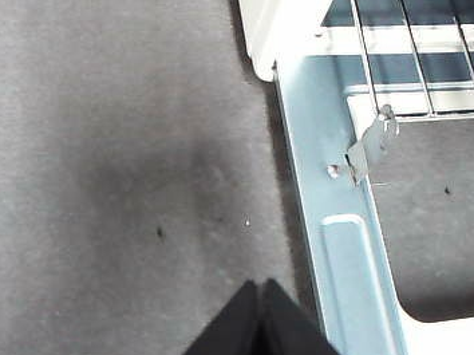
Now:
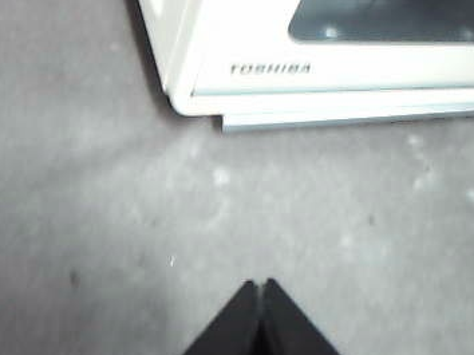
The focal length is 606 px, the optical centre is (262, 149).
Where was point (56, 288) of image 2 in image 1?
[145, 240]
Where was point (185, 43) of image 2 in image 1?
[270, 20]
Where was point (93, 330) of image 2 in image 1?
[174, 280]
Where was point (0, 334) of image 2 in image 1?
[97, 277]
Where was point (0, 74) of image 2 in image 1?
[101, 28]
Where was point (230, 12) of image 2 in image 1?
out of view
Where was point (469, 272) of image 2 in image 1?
out of view
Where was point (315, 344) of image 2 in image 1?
on the gripper
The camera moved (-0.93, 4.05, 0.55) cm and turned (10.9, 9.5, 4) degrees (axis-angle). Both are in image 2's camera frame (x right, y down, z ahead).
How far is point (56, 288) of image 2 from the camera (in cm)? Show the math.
Match in image 1: (145, 240)
Lens distortion: small
With the camera's turn undone = (145, 240) rotated by (-10.9, -9.5, -4) degrees = (39, 383)
Parallax in y = 383 - 288 = 95 px
Pixels from centre = 383 - 149 = 234 px
Depth = (focal length * move down - pixels from centre * move ahead) / parallax = (606 * 4.05 - 234 * 0.55) / 95 = (2454.3 - 128.7) / 95 = 2325.6 / 95 = 24.5 cm
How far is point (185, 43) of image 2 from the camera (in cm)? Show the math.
Match in image 1: (270, 20)
Lens distortion: small
With the camera's turn undone = (270, 20) rotated by (-10.9, -9.5, -4) degrees = (165, 140)
Parallax in y = 140 - 43 = 97 px
Pixels from centre = 140 - 149 = -9 px
Depth = (focal length * move down - pixels from centre * move ahead) / parallax = (606 * 4.05 - (-9) * 0.55) / 97 = (2454.3 - (-4.95)) / 97 = 2459.25 / 97 = 25.4 cm
